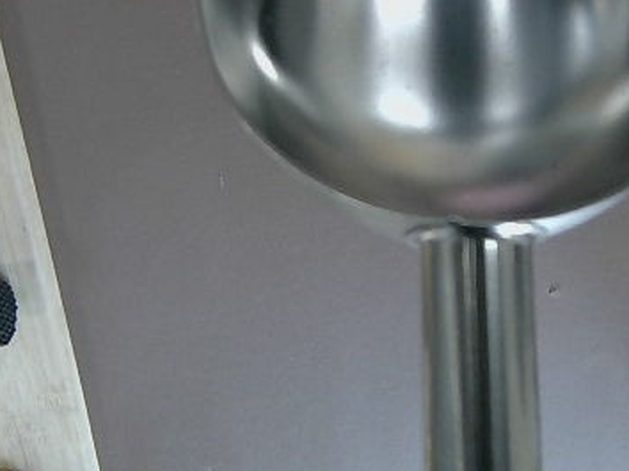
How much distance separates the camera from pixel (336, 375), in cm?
The depth is 48.7 cm.
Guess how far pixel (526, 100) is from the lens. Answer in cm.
12.7 cm or so.
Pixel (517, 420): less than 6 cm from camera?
No
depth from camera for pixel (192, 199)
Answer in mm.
Pixel (192, 199) sits about 435 mm away.
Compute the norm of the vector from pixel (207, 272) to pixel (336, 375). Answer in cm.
Best guess: 9.9 cm.
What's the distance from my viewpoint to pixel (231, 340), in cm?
Its depth is about 47.5 cm.
